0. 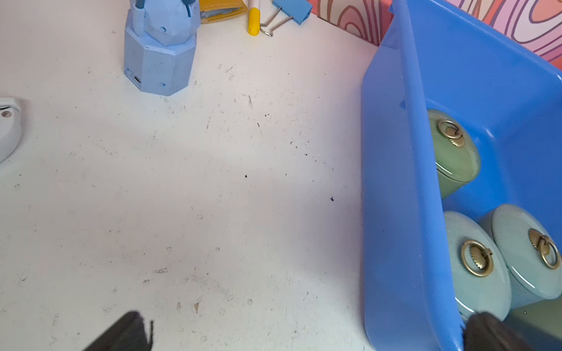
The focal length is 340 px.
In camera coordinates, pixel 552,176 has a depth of 41.8 centimeters.
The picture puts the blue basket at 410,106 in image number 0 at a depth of 26.1 centimeters.
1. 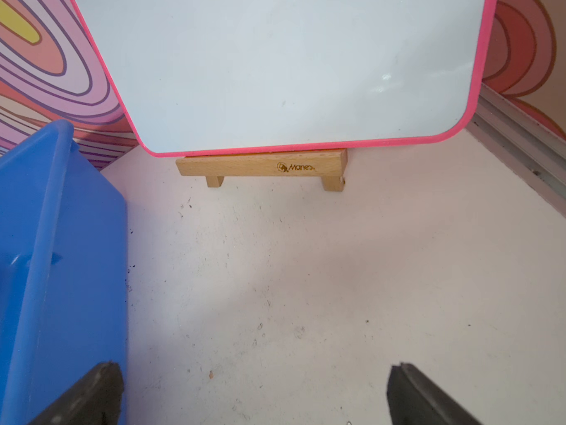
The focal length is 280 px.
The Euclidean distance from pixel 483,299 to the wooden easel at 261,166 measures 21.2 centimeters.
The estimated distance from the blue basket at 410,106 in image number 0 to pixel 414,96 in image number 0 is 1.1 centimeters.
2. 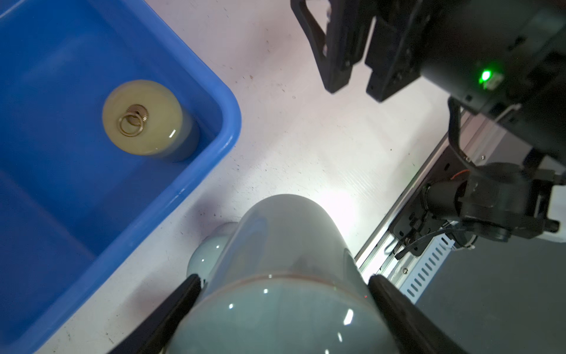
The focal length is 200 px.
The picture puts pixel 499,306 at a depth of 37.0 centimeters.
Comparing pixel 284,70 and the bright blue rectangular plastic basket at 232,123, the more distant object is pixel 284,70.
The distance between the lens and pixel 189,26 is 31.6 centimeters.
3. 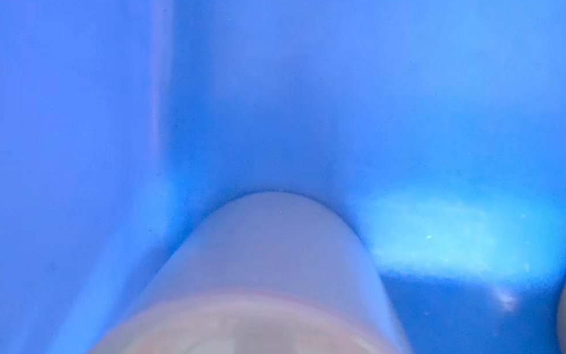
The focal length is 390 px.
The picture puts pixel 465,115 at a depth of 14.0 centimeters.
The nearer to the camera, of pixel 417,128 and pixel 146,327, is pixel 146,327.
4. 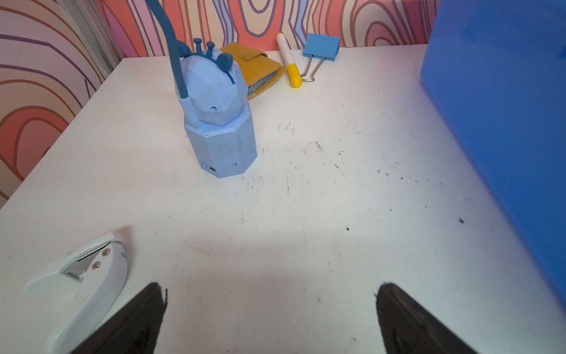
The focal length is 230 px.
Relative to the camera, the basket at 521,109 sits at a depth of 16.6 centimeters.
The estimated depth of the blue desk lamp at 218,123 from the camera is 17.3 centimeters.
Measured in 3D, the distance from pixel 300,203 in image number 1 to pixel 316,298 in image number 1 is 10.0 centimeters.
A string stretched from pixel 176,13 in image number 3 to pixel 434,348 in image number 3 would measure 15.4 centimeters.
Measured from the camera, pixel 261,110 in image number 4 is 27.7 centimeters away.
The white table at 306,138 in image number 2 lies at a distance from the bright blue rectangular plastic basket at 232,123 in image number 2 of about 16.7 centimeters.
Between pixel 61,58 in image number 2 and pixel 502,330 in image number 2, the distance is 85.4 centimeters.
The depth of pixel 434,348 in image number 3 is 15.5 centimeters.
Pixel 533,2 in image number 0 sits 47.6 centimeters from the camera.
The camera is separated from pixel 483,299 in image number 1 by 22.4 centimeters.
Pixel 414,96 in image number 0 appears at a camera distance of 26.5 centimeters.
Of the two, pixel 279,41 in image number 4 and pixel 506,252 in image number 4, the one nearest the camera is pixel 506,252 in image number 4.
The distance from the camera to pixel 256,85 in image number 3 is 14.1 centimeters.
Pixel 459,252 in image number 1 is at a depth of 24.3 centimeters.
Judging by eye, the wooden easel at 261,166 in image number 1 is 28.3 centimeters from the camera.
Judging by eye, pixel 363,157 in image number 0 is 38.2 centimeters from the camera.
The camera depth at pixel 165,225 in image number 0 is 27.5 centimeters.
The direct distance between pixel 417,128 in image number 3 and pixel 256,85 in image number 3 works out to 5.9 centimeters.
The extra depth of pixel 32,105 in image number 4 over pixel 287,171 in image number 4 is 4.5 centimeters.
